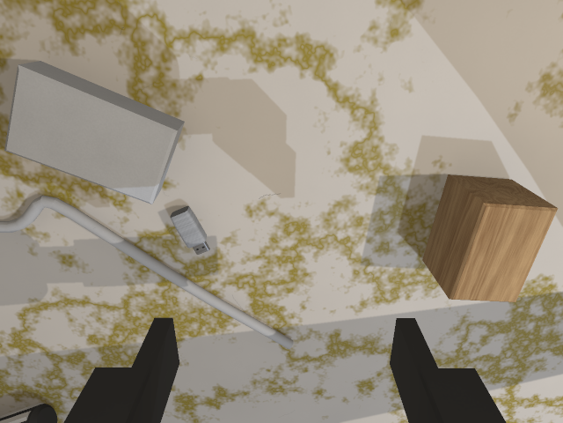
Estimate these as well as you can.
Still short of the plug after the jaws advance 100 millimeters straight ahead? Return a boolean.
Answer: false
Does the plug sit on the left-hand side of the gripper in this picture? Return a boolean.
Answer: true
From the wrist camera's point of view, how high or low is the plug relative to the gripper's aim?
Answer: up 18 millimeters
